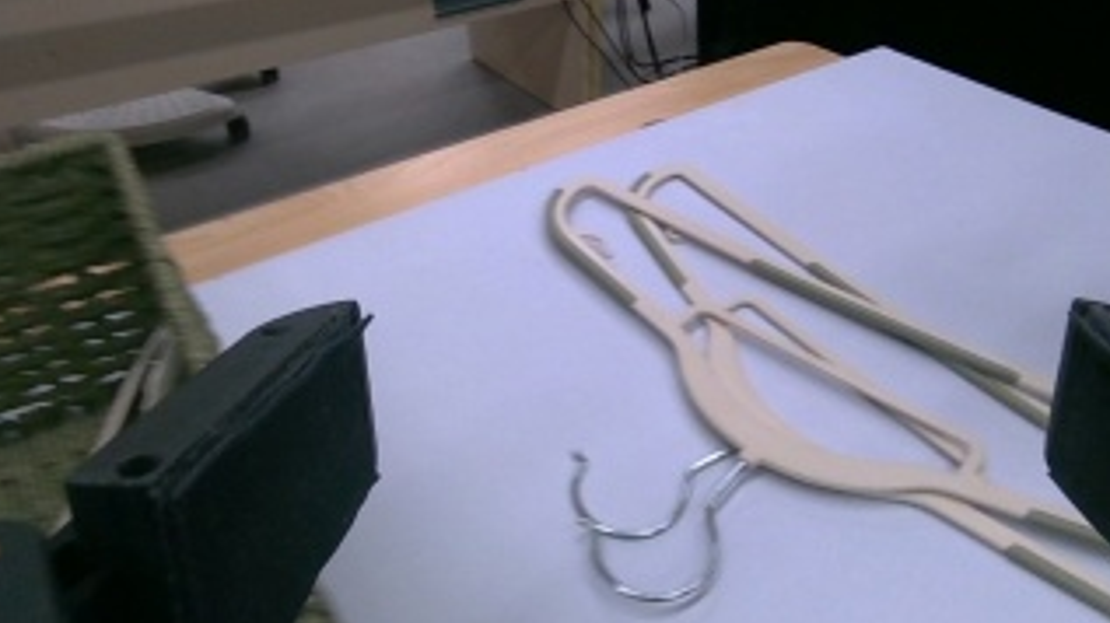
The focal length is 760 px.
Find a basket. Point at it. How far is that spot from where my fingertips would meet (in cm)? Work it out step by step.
Where the fingertips would meet: pixel (695, 340), depth ≈ 11.4 cm
Basket: pixel (33, 281), depth ≈ 30.2 cm
Forward = object depth − fingertip depth = 30.2 − 11.4 = 18.8 cm
Right of the fingertips ≈ -24.9 cm
Down from the fingertips ≈ -1.1 cm
Distance = √(forward² + right² + down²) = √(18.8² + (-24.9)² + (-1.1)²) = 31.2 cm
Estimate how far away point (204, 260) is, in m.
0.459
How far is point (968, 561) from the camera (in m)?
0.289
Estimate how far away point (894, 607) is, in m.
0.274
